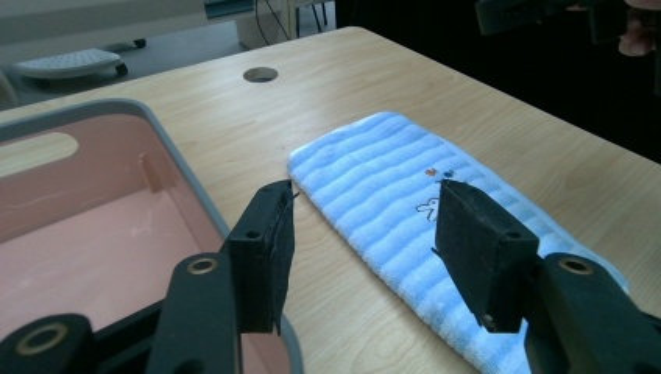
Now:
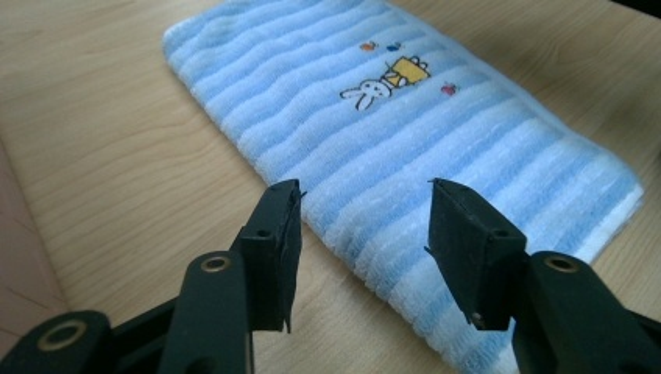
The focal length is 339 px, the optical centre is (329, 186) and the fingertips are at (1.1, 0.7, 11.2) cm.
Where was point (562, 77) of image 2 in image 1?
[569, 199]
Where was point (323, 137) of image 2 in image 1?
[409, 240]
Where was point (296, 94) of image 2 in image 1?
[387, 206]
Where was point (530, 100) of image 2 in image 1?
[547, 217]
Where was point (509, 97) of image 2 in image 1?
[532, 215]
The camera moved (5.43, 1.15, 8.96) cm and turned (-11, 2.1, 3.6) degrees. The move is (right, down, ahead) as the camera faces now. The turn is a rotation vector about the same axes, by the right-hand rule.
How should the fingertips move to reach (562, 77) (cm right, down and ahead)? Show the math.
Same point in image 1: (569, 199)
Lens distortion: small
With the camera's turn undone = (569, 199) rotated by (11, -2.1, -3.6) degrees = (553, 119)
Parallax in y = 119 - 77 = 42 px
Pixels from centre = 119 - 186 = -67 px
Depth = (focal length × move down - pixels from centre × move ahead) / parallax = (339 × 1.15 - (-67) × 8.96) / 42 = (389.85 - (-600.32)) / 42 = 990.17 / 42 = 23.6 cm
Right of the camera ≈ 16.4 cm
Down from the camera ≈ -7.7 cm
From the fingertips = (right, down, depth) - fingertips = (16.4, -7.7, 23.6) - (1.1, 0.7, 11.2) = (15.3, -8.4, 12.4) cm
Between the fingers? no
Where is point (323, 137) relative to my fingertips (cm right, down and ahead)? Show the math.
Same point in image 1: (409, 240)
Lens distortion: small
With the camera's turn undone = (409, 240) rotated by (11, -2.1, -3.6) degrees = (396, 170)
Parallax in x = 396 - 323 = 73 px
Pixels from centre = 396 - 329 = 67 px
Depth = (focal length × move right - pixels from centre × move ahead) / parallax = (339 × 5.43 - 67 × 8.96) / 73 = (1840.77 - 600.32) / 73 = 1240.45 / 73 = 17.0 cm
Right of the camera = (x - centre x) × depth / focal length = (323 - 329) × 17.0 / 339 = -0.3 cm
Down from the camera = (y - centre y) × depth / focal length = (137 - 186) × 17.0 / 339 = -2.5 cm
From the fingertips = (right, down, depth) - fingertips = (-0.3, -2.5, 17.0) - (1.1, 0.7, 11.2) = (-1.4, -3.2, 5.8) cm
Between the fingers? no
